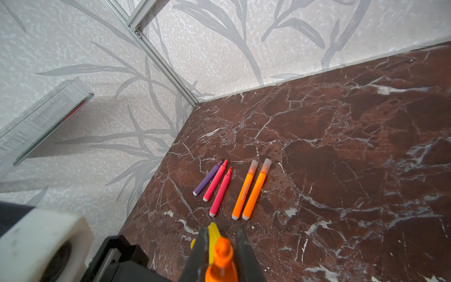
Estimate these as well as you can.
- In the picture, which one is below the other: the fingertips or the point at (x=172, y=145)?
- the fingertips
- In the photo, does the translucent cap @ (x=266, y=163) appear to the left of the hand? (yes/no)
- no
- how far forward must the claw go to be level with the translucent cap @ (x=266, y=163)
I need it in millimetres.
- 239mm
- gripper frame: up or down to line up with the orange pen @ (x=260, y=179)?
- down
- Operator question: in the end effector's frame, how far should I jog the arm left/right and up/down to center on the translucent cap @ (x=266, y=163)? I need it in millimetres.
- right 111mm and down 117mm
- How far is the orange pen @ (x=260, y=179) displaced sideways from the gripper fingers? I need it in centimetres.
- right 9.4cm
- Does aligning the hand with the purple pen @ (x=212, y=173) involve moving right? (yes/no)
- no
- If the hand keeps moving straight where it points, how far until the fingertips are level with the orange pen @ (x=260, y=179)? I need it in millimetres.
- 213mm
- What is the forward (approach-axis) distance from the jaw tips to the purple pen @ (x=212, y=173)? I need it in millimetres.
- 300mm
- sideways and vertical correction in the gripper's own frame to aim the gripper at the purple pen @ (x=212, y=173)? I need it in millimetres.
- left 17mm and down 187mm
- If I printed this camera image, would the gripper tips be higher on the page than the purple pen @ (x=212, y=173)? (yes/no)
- no
